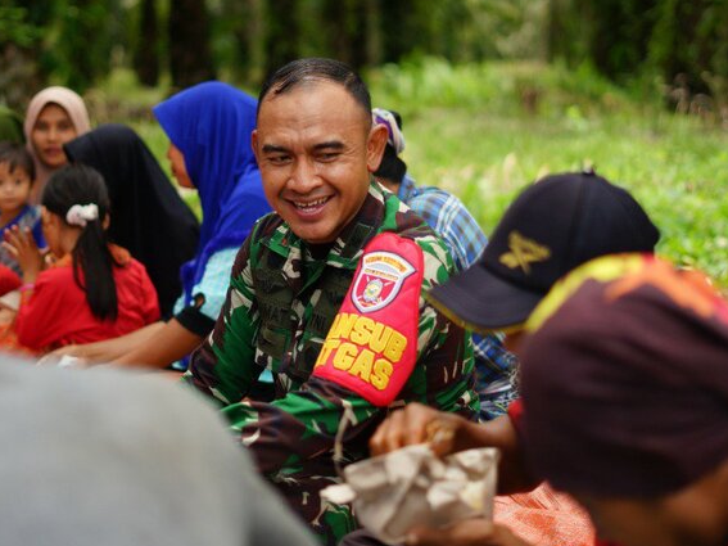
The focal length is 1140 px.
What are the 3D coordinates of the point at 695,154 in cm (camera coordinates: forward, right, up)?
(917, 269, 96)

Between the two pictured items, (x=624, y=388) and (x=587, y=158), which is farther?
(x=587, y=158)

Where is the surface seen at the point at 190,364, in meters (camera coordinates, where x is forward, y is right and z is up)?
(3.07, -0.46, -0.24)

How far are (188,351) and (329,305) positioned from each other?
1.22 m

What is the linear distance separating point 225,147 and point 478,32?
30.0 m

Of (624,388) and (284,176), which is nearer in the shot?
(624,388)

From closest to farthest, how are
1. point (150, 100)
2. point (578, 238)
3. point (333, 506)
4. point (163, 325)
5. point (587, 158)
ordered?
point (578, 238), point (333, 506), point (163, 325), point (587, 158), point (150, 100)

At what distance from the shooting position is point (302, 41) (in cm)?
1504

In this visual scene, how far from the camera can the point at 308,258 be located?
9.44ft

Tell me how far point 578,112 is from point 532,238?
37.4 feet

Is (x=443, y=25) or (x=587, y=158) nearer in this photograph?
(x=587, y=158)

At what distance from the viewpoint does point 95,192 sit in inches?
179

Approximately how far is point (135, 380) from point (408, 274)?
4.54ft

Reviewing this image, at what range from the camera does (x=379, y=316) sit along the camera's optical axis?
249 cm

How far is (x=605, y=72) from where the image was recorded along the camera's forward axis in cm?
1766

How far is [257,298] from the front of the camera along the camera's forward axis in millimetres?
2931

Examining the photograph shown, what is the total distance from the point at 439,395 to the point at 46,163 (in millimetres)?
3506

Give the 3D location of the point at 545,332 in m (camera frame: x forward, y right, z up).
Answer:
(1.55, 0.25, -0.08)

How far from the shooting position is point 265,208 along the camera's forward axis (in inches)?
155

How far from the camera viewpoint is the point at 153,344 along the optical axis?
150 inches

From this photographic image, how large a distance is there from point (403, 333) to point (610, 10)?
52.8ft

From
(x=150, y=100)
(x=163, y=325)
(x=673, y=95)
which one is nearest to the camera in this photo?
(x=163, y=325)

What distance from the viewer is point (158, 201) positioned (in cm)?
518
